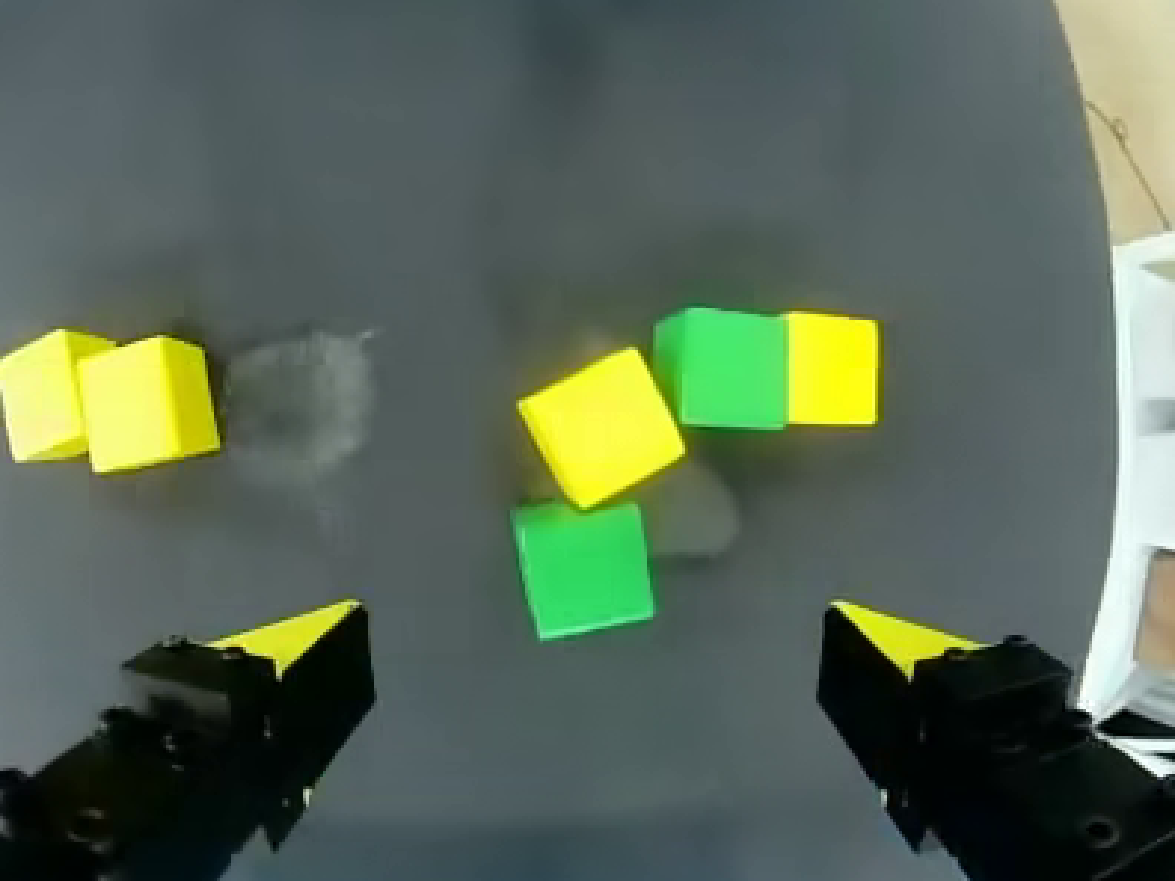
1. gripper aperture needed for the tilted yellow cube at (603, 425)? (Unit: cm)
I'd say 3.2 centimeters.
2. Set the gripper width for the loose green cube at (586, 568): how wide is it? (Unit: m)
0.030 meters
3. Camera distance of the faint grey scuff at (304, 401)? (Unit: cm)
The depth is 15.9 centimeters.
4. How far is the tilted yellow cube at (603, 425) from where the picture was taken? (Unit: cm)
Roughly 14.7 centimeters.
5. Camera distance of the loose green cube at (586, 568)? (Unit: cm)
It's 14.5 centimeters away.
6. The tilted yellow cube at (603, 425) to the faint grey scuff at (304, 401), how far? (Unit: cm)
About 8.5 centimeters, straight-line.
